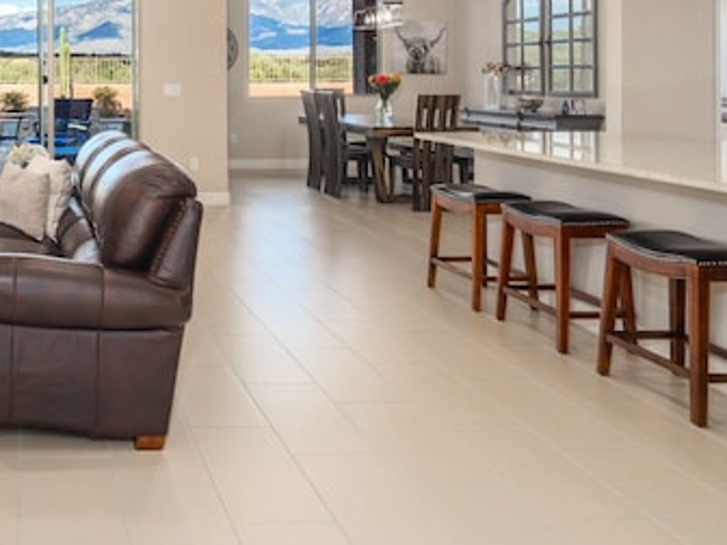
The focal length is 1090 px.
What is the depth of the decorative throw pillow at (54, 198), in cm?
508.6
